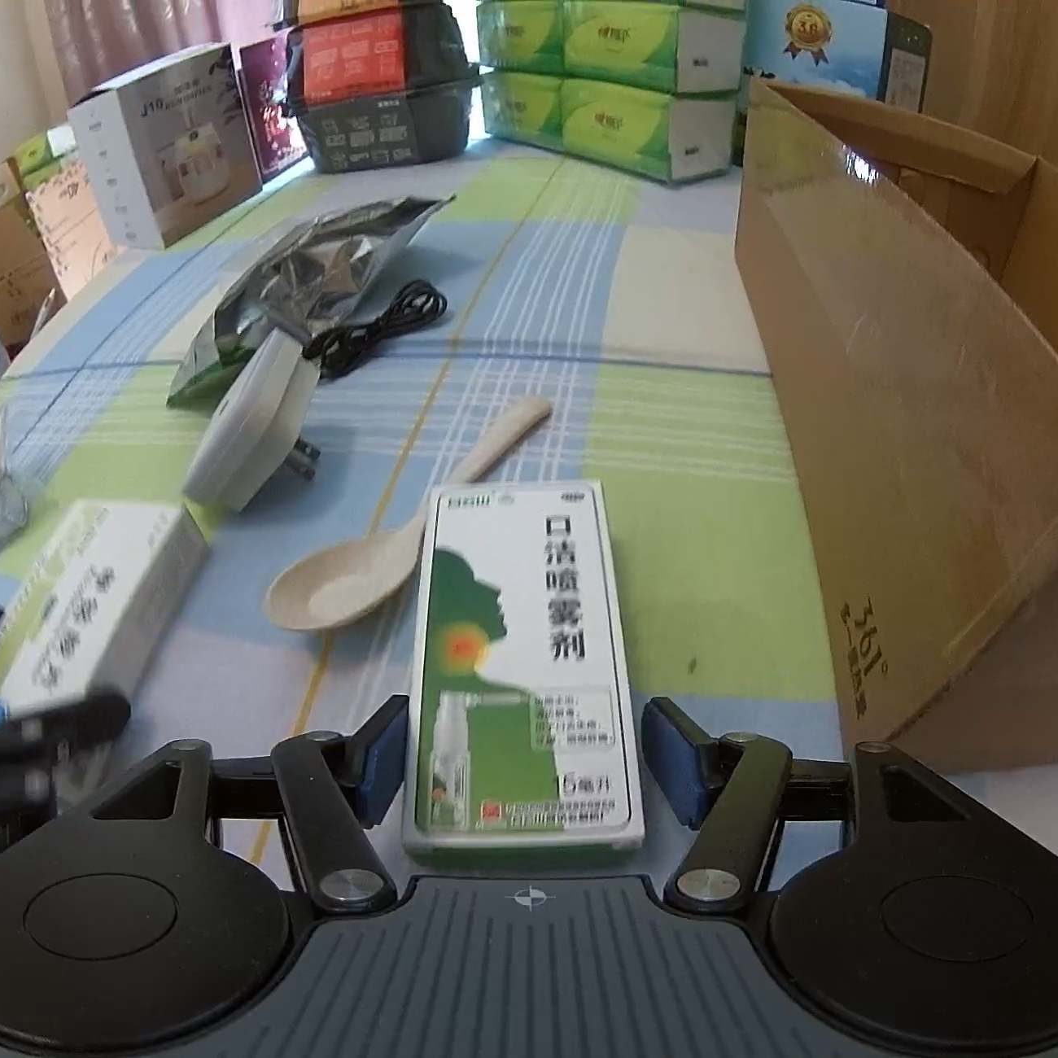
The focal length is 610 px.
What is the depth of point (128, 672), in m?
0.18
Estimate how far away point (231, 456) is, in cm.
20.4
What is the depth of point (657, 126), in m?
0.39
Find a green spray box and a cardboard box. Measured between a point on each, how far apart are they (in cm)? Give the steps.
Green spray box: pixel (523, 754), depth ≈ 12.4 cm
Cardboard box: pixel (166, 148), depth ≈ 38.6 cm
Difference in the image plane ≈ 53.5 cm
Depth difference = 38.6 − 12.4 = 26.2 cm
Straight-line distance = √(difference in the image plane² + depth difference²) = √(53.5² + 26.2²) = 59.6 cm
